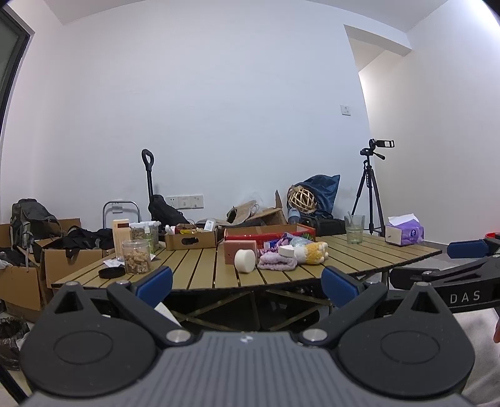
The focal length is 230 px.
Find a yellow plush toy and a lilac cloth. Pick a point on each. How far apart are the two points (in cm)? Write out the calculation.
Yellow plush toy: at (313, 253), depth ≈ 60.9 cm
Lilac cloth: at (269, 260), depth ≈ 60.9 cm
Gap across the image ≈ 12.0 cm
Depth gap = 60.9 - 60.9 = 0.0 cm
Total distance = sqrt(gap across the image^2 + depth gap^2) = sqrt(12.0^2 + 0.0^2) = 12.0 cm
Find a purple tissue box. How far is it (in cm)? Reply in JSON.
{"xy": [407, 234], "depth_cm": 67.6}
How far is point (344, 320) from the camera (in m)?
0.066
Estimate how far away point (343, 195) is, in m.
1.685
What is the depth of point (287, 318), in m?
0.637
